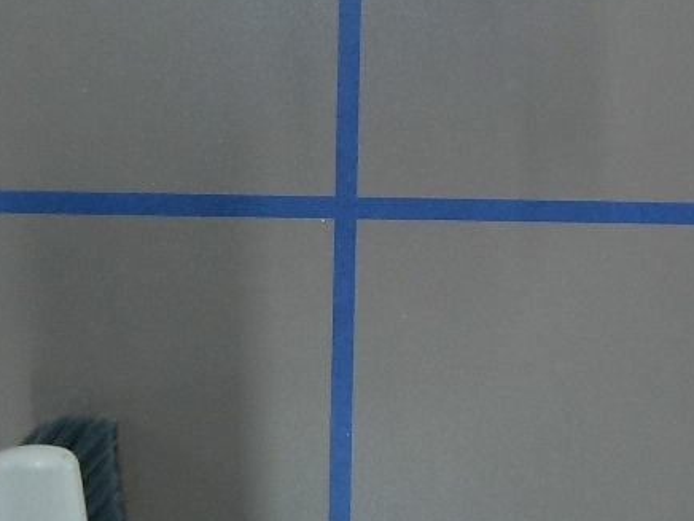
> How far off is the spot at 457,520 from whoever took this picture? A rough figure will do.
About 33 centimeters from the camera.
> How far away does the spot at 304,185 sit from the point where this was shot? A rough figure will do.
The depth is 33 centimeters.
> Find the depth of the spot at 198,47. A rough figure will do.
It's about 33 centimeters away.
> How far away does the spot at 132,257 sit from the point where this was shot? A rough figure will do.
It's about 34 centimeters away.
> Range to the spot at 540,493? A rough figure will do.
The camera is 33 centimeters from the spot at 540,493.
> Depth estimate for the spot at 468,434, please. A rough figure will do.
Looks like 33 centimeters.
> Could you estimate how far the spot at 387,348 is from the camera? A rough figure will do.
Estimated at 33 centimeters.
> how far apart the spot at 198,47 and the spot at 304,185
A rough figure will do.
approx 8 centimeters
